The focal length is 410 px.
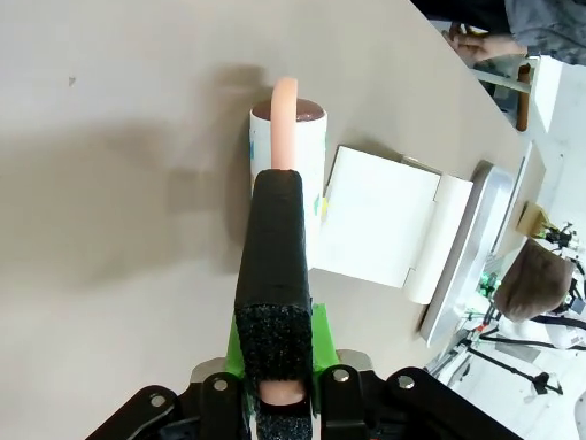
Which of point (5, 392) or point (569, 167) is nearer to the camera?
point (5, 392)

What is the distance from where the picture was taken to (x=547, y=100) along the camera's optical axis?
127.1 cm

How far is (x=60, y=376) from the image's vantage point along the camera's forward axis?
0.20m

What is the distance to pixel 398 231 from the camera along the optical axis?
330 millimetres

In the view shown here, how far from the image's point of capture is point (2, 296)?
15.7cm

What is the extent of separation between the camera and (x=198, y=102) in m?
0.21

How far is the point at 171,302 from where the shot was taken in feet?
0.80

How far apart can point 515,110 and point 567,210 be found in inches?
42.53

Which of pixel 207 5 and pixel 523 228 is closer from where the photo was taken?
pixel 207 5

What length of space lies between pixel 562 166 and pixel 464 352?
2108 mm

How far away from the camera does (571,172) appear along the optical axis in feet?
10.50

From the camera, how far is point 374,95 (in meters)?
0.33

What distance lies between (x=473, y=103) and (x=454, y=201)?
12.09 inches

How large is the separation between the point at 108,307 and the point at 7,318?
58mm

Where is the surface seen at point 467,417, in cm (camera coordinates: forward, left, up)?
(8.7, -4.2, -4.7)

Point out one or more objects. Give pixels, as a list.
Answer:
- lint roller (314, 160)

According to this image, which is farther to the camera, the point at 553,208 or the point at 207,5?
the point at 553,208

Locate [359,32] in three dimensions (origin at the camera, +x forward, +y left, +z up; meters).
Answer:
(0.286, -0.050, 0.139)
